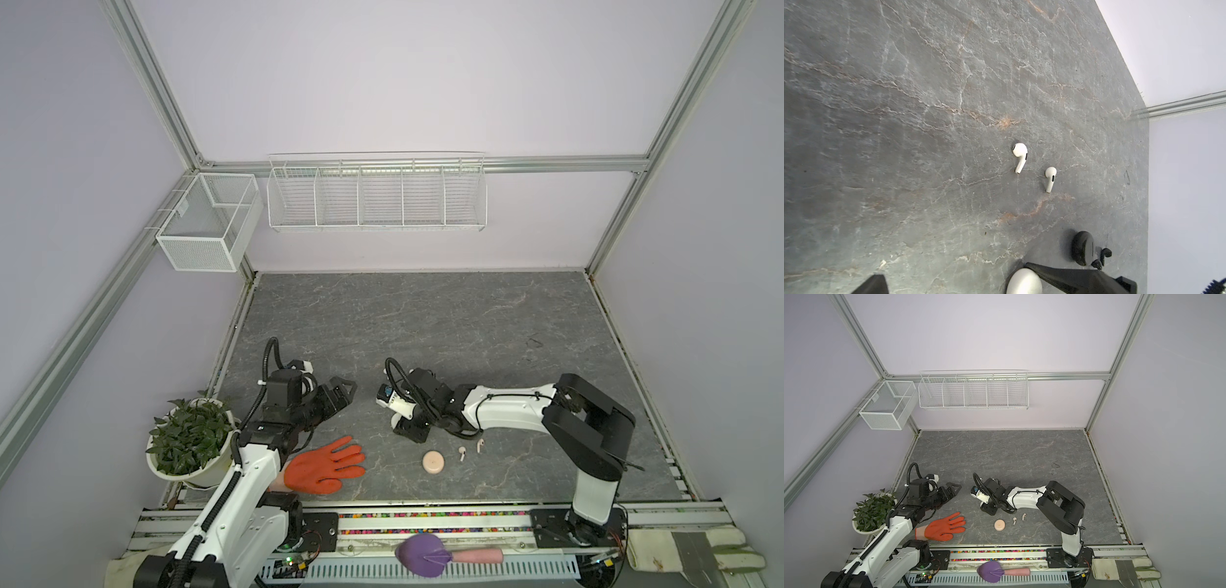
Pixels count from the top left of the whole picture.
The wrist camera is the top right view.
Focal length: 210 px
range to the black case at (1083,247): 31.6 centimetres
required lateral move for the black case at (1083,247): Right
